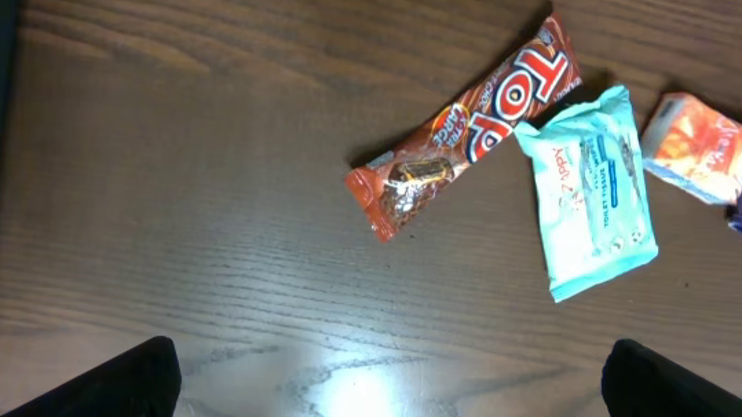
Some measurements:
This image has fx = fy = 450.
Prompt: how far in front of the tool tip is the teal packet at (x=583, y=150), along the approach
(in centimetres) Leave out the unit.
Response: 19.5

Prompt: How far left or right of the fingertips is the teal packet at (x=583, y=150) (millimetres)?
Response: right by 121

